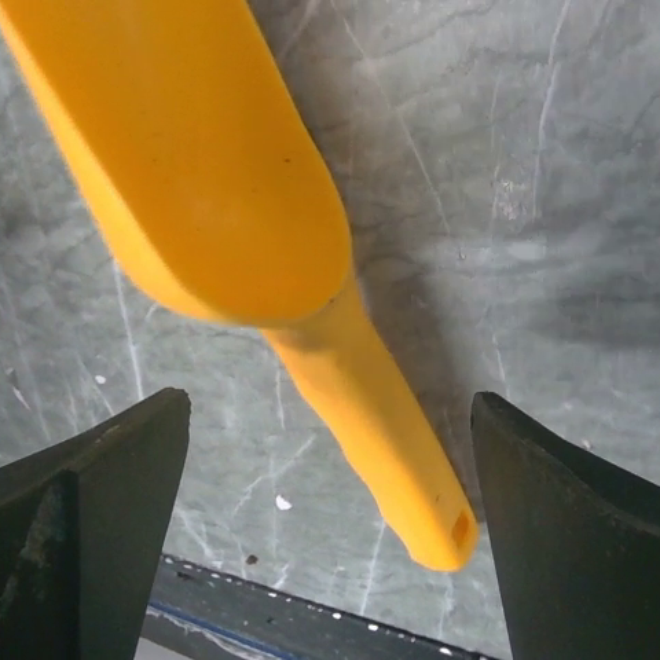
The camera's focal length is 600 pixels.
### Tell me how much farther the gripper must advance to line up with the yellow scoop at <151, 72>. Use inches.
1.4 in

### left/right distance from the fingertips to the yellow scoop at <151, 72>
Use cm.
3.5 cm left

